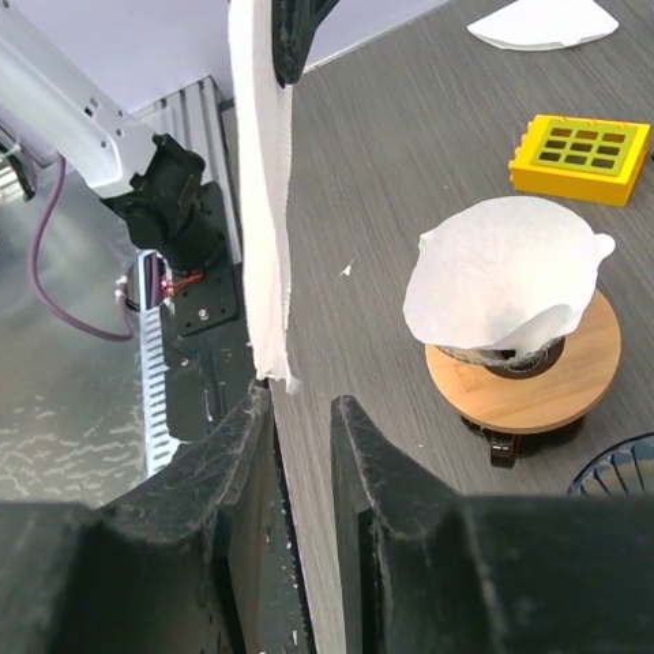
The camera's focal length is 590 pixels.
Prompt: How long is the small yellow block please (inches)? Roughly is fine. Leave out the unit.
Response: 4

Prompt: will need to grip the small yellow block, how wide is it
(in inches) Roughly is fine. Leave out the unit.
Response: 3

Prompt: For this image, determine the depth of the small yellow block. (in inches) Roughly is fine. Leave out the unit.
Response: 20

